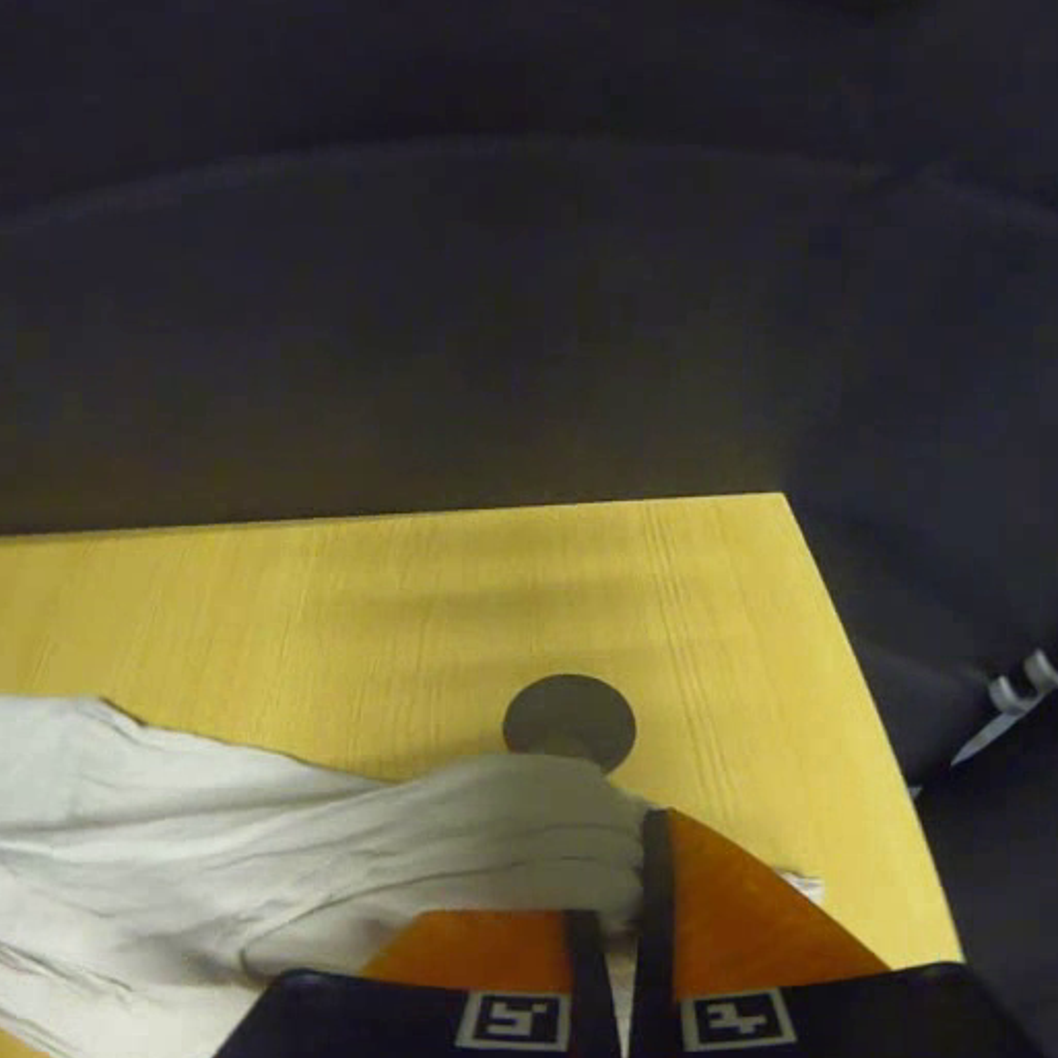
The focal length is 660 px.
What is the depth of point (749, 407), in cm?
28.2
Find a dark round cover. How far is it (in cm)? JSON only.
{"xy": [568, 720], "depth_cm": 27.6}
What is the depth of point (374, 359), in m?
0.223
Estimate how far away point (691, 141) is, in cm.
15.6
